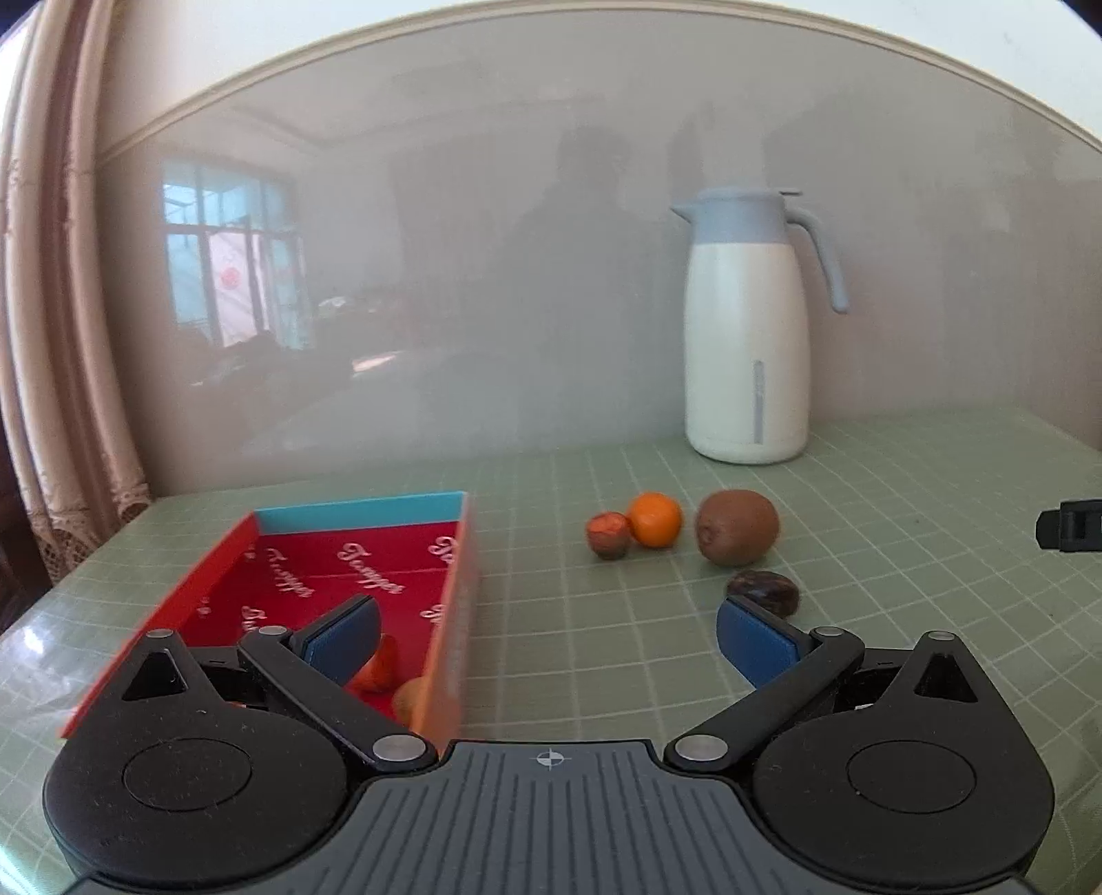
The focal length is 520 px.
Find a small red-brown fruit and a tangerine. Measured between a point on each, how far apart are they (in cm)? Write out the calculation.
Small red-brown fruit: pixel (607, 535), depth ~ 33.8 cm
Tangerine: pixel (656, 518), depth ~ 34.2 cm
Offset across the image ~ 3.5 cm
Depth offset = 34.2 - 33.8 = 0.4 cm
Total distance = sqrt(offset across the image**2 + depth offset**2) = sqrt(3.5**2 + 0.4**2) = 3.5 cm
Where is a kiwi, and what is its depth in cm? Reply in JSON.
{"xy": [736, 527], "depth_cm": 30.2}
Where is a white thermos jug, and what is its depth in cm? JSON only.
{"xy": [746, 331], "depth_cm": 43.0}
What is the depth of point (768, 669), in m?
0.101
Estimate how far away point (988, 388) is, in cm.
55.8
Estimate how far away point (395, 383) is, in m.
0.566
